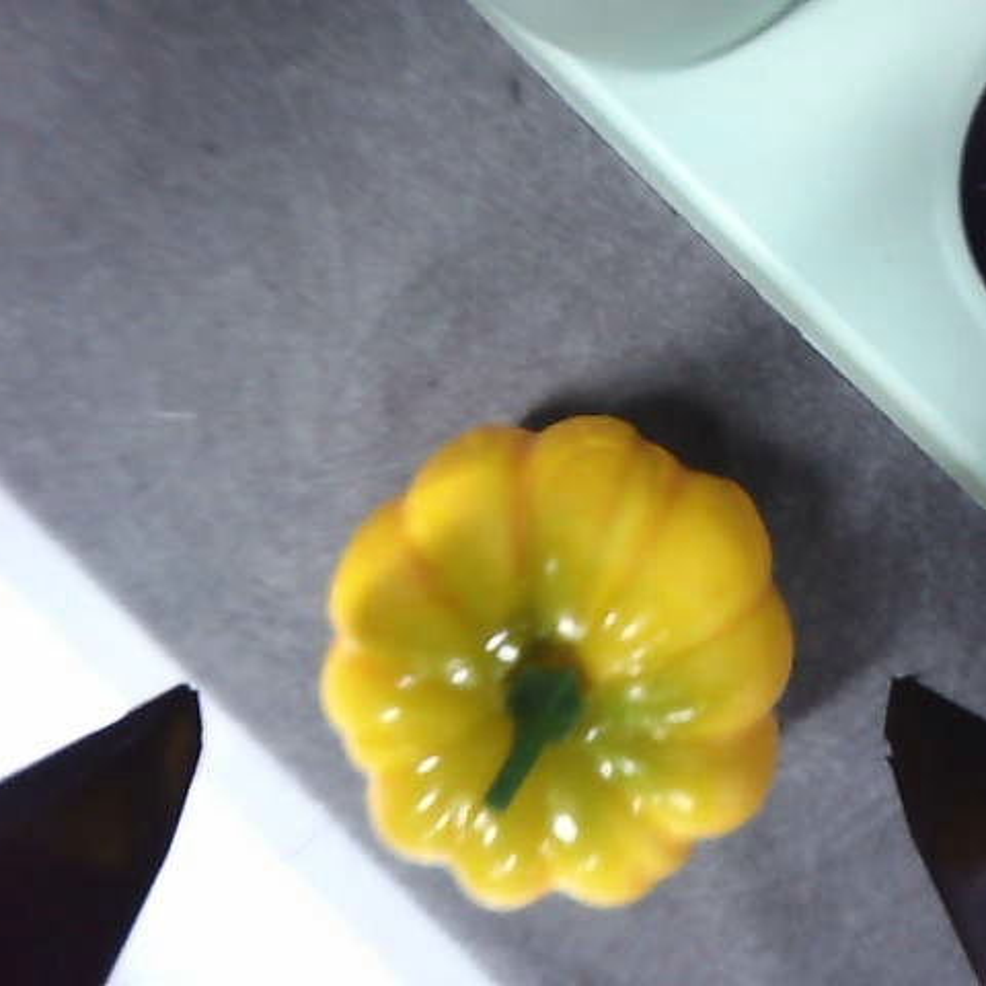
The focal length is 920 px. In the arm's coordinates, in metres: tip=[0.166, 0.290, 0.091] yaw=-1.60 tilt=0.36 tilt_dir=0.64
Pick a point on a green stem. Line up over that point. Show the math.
Green stem: at (541, 693)
Going straight down, the gripper lands at: (581, 665)
Error right in the picture ~ -0.006 m
Error up in the picture ~ -0.005 m
Picture right, in the arm's axes = (cos(yaw), sin(yaw)) = (cos(-1.60), sin(-1.60)) = (-0.029, -1.000)
Picture up, in the arm's axes = (-sin(yaw), cos(yaw)) = (1.000, -0.029)
Move = error right * picture right + error up * picture up = -0.006 * (-0.029, -1.000) + (-0.005) * (1.000, -0.029) = (-0.005, 0.006) m
New position = tip + move = (0.166, 0.290) + (-0.005, 0.006) = (0.161, 0.296) m
Length of the move = sqrt((-0.005)**2 + 0.006**2) = 0.008 m
Already lined up (within 0.02 m)? 0.008 < 0.02, so yes
